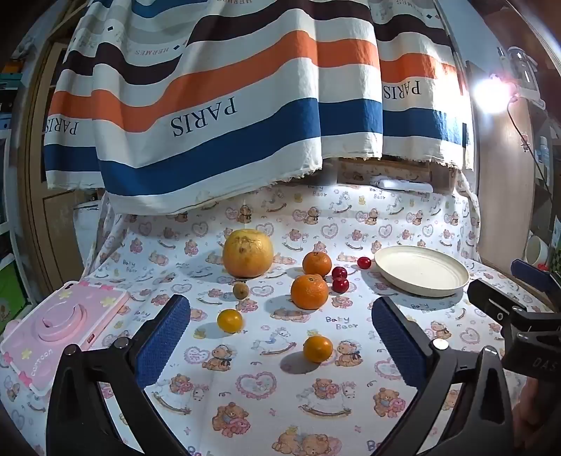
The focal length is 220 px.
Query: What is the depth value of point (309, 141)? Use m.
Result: Close to 0.289m.
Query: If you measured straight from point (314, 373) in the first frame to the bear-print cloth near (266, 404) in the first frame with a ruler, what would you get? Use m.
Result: It's about 0.055m.
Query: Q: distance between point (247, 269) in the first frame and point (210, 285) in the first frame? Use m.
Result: About 0.069m apart.
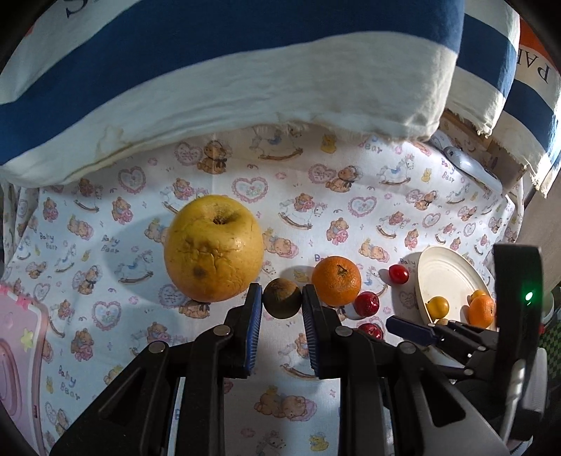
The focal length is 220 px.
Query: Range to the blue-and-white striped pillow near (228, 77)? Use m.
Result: Approximately 0.091m.
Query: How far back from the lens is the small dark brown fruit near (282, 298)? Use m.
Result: Its depth is about 0.115m.
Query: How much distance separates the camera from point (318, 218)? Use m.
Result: I'd estimate 0.251m.
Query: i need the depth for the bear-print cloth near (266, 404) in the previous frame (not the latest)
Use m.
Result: Estimated at 0.139m.
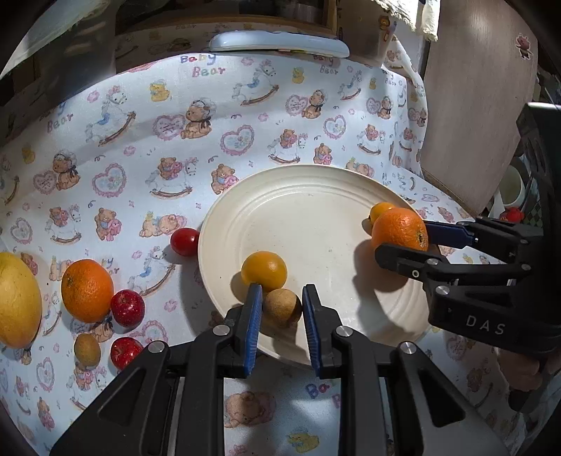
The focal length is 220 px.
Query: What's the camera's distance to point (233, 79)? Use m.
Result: That's 0.148m.
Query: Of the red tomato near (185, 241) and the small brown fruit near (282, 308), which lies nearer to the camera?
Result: the small brown fruit
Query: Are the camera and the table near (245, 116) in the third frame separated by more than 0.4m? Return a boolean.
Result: false
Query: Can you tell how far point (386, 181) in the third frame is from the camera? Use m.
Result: Roughly 0.317m from the viewpoint.
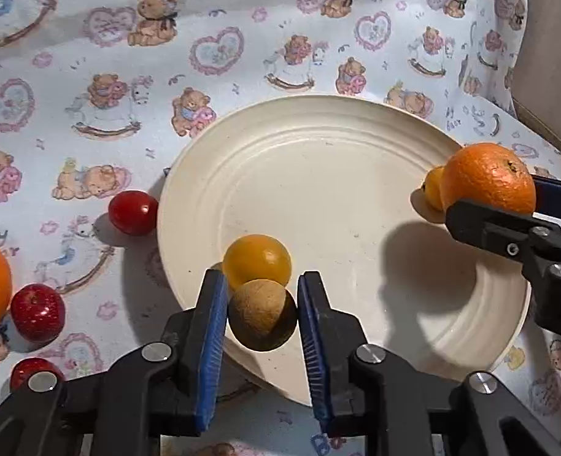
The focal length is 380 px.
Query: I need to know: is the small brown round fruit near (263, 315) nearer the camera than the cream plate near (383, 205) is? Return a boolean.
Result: true
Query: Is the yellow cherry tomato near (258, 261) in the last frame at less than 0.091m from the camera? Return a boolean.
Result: false
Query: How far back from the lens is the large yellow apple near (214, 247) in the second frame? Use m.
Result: I'd estimate 0.143m.
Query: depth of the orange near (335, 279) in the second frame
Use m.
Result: That's 0.187m.
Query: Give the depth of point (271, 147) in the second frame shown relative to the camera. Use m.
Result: It's roughly 0.181m from the lens.
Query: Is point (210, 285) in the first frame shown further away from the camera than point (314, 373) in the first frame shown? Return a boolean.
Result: true
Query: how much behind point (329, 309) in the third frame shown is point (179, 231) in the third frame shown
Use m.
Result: Around 0.068m, I think.
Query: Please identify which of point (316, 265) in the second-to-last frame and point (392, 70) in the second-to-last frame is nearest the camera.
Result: It's point (316, 265) in the second-to-last frame.
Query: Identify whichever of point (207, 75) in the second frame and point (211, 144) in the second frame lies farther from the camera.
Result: My answer is point (211, 144) in the second frame.
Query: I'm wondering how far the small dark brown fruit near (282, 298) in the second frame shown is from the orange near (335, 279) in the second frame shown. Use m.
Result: Just about 0.087m.
